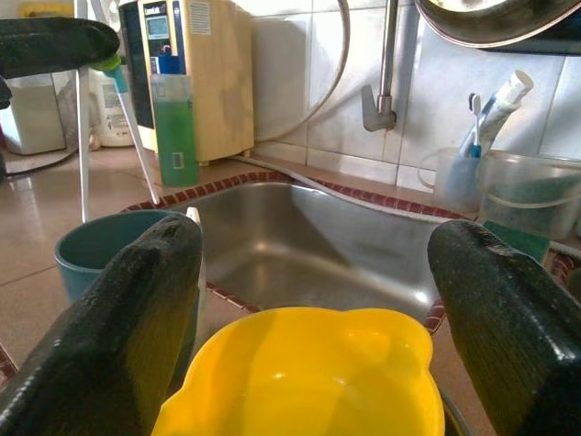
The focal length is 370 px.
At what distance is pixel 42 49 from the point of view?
0.221 m

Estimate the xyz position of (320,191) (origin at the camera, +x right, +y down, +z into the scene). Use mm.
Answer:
(52, -46, 631)

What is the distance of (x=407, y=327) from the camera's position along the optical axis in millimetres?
201

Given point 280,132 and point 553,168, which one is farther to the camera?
point 280,132

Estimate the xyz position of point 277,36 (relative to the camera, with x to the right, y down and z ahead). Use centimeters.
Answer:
(-2.5, -34.8, 69.8)

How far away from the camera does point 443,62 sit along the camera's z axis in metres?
0.534

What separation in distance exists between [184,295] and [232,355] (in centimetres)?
11.3

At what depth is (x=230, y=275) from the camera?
650 mm

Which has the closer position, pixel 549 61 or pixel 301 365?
pixel 301 365

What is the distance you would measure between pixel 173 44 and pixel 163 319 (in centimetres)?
64.8

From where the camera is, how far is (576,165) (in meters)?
0.426

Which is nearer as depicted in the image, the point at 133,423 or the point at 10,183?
the point at 133,423

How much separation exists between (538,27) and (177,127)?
488 millimetres

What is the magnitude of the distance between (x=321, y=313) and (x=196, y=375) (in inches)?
3.02

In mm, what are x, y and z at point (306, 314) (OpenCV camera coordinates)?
(9, 54, 210)

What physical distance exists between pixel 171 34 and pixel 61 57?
0.438m

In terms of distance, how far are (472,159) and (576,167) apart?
0.370 feet

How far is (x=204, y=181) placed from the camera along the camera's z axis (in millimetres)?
637

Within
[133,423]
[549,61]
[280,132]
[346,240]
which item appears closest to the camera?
[133,423]

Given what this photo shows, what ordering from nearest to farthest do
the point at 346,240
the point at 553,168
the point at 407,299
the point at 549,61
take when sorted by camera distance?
the point at 553,168 → the point at 549,61 → the point at 407,299 → the point at 346,240

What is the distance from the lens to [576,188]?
40.1cm

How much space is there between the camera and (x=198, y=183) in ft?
2.054

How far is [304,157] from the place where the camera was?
2.432 ft
